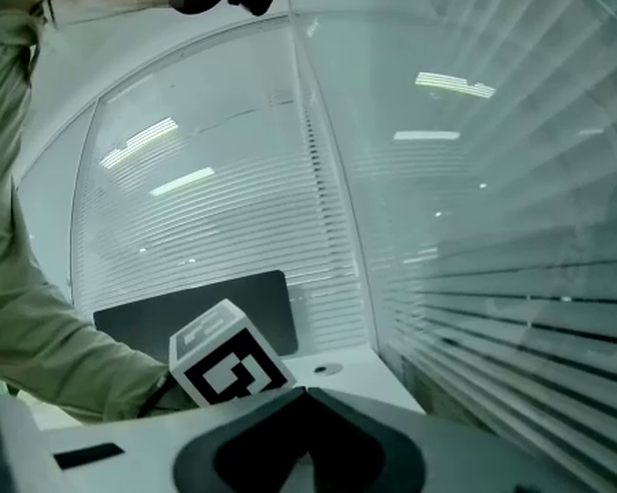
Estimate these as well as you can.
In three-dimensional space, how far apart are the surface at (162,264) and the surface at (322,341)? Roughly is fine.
Approx. 55 cm.
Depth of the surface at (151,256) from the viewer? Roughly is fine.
Approx. 57 cm.
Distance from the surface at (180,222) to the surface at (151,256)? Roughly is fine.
Approx. 15 cm.
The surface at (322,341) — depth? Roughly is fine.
Approx. 55 cm.
